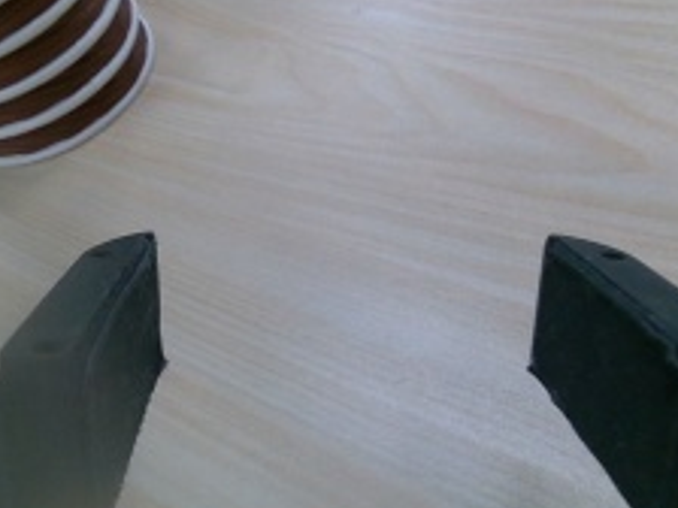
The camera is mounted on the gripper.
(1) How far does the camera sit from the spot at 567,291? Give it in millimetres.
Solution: 95 millimetres
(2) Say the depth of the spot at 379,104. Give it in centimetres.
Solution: 20.9 centimetres
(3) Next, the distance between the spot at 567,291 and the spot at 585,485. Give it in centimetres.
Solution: 6.4 centimetres
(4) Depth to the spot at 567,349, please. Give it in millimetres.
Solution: 96 millimetres
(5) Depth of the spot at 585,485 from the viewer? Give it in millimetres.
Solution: 140 millimetres
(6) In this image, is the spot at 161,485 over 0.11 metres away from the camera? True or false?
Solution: true
